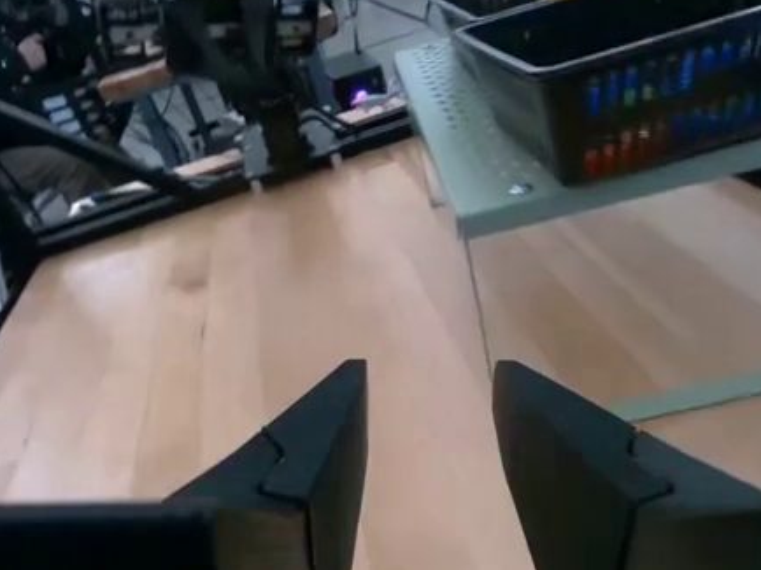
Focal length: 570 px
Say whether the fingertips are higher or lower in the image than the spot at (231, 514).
Higher.
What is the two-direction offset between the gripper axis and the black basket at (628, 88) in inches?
Right: 3.0 inches and up: 2.0 inches.
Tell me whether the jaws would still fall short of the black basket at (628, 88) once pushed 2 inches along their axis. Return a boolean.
True
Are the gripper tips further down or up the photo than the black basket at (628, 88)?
Down.
